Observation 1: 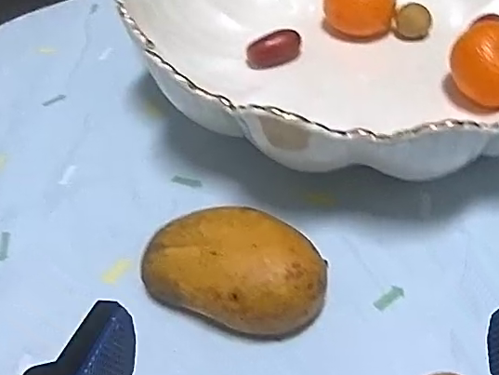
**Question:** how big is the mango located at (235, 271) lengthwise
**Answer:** 7.3 cm

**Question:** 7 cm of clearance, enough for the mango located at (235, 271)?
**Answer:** yes

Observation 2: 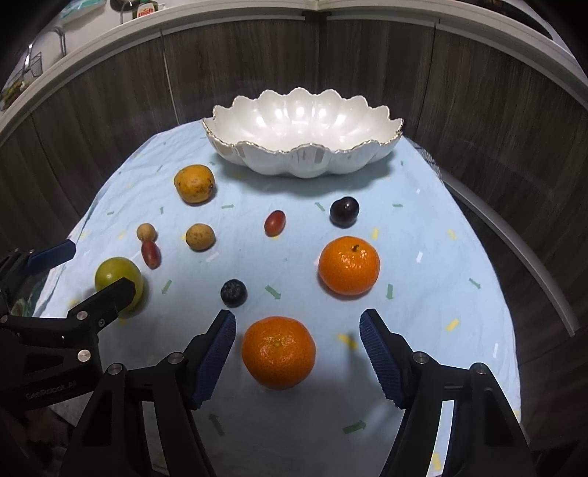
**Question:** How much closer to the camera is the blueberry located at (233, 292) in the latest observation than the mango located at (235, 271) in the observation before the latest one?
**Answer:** 3.9 cm

